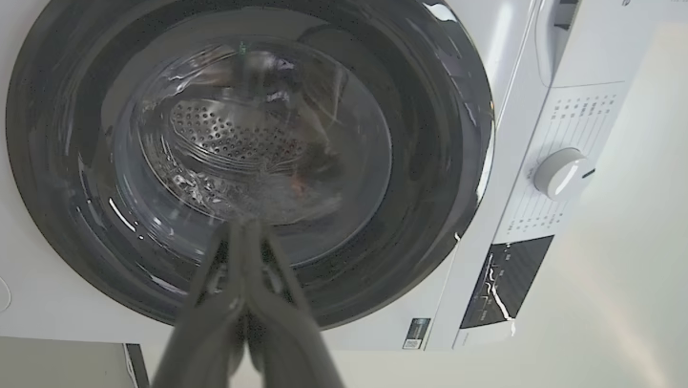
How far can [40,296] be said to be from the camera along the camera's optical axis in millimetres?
588

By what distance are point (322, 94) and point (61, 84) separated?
26.3 cm

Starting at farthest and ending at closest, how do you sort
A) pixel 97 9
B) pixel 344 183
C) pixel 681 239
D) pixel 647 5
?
pixel 681 239
pixel 344 183
pixel 647 5
pixel 97 9

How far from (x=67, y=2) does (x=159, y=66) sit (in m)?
0.103

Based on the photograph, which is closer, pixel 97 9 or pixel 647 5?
pixel 97 9

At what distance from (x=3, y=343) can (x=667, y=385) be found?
1635 millimetres

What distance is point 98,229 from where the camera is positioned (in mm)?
502

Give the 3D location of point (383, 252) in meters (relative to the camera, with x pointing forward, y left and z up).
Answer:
(0.571, -0.043, -0.068)

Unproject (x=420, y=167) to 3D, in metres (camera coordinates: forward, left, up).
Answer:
(0.515, -0.077, 0.028)

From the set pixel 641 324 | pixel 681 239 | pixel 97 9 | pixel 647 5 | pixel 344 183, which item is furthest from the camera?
pixel 641 324

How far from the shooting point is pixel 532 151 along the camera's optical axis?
0.527 meters

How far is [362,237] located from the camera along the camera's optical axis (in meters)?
0.576

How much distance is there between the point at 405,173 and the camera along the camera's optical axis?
1.730 feet

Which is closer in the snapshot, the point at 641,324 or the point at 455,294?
the point at 455,294

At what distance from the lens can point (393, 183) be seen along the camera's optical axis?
54.0cm

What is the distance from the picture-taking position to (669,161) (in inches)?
37.77

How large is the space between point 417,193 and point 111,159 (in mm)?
336

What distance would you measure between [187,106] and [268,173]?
12.7 cm

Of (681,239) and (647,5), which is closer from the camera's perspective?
(647,5)

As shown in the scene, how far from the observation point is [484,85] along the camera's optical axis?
45.4 centimetres

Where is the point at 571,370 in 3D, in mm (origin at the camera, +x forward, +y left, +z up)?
(1384, -586, -461)

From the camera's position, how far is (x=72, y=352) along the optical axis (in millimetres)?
1032

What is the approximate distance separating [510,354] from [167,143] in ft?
3.774
